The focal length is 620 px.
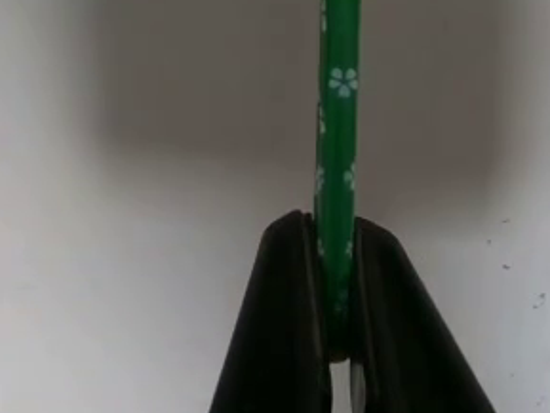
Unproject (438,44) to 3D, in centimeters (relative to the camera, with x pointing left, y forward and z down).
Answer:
(-3.8, 14.8, -3.8)

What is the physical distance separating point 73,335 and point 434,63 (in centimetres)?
11.8

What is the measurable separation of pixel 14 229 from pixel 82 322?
31 mm

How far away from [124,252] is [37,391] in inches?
2.02

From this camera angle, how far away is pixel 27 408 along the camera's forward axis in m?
0.177

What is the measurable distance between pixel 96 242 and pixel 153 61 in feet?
0.160

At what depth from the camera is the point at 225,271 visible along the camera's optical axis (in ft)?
0.540

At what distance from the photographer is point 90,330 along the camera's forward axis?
6.65 inches

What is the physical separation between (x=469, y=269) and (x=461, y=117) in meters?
0.039

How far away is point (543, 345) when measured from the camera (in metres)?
0.163

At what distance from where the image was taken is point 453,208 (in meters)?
0.156

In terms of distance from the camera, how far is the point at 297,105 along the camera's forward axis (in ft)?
0.501

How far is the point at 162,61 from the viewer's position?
0.151 meters

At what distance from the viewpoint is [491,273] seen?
6.28 inches

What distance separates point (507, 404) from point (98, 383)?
0.114 m

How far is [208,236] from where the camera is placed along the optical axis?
6.40 inches

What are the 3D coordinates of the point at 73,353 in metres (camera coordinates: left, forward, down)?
(0.057, 0.171, 0.041)

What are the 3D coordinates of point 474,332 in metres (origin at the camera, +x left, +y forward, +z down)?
(-0.053, 0.162, 0.033)
